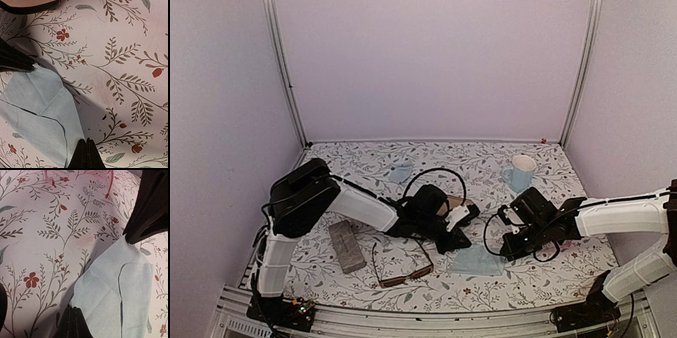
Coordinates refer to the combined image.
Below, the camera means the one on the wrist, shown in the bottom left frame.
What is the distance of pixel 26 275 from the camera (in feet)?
0.322

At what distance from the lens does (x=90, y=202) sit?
0.173 meters

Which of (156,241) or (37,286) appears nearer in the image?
(37,286)

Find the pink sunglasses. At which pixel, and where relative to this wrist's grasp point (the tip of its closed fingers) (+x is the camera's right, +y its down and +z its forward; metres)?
(107, 195), offset (0.054, -0.158, 0.107)

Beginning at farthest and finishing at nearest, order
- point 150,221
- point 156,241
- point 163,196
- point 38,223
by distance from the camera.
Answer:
point 156,241 → point 38,223 → point 150,221 → point 163,196

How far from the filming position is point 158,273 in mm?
161

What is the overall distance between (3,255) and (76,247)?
77 mm

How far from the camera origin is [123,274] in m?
0.133

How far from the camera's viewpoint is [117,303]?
0.116 meters

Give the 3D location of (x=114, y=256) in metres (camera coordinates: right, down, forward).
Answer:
(0.036, 0.003, 0.137)

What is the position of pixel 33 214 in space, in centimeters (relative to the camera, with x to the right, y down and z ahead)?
(-6.0, -4.8, 12.9)

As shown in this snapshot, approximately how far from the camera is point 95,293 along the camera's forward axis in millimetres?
113

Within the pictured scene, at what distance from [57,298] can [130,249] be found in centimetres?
10.6

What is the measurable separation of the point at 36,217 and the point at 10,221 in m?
0.032

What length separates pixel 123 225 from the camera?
17.6 cm

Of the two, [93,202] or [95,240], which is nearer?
[95,240]

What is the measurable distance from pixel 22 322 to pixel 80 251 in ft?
0.295

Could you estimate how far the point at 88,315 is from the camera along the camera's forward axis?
0.333 feet
